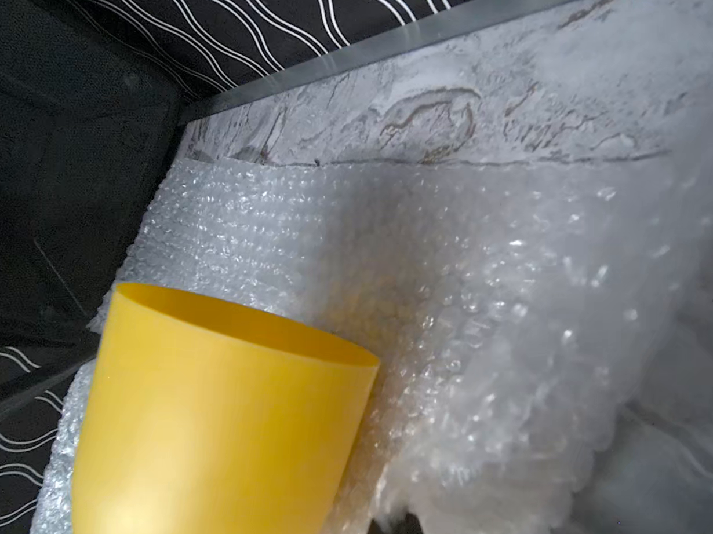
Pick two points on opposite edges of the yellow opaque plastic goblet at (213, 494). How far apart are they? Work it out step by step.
Real size ≈ 7.2 cm
Edges: (76, 454), (321, 526)
Size in pixels = √((321 - 76)² + (526 - 454)²) = 255 px
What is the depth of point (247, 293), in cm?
21.8
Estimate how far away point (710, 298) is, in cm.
9.2
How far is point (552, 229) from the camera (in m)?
0.12
